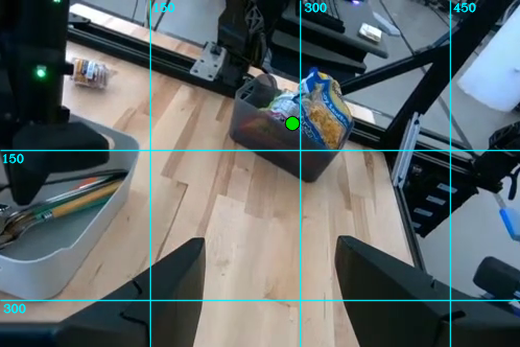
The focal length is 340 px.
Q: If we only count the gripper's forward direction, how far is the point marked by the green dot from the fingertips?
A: Around 17.3 inches to go.
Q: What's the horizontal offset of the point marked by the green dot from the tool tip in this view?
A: Close to 2.7 inches right.
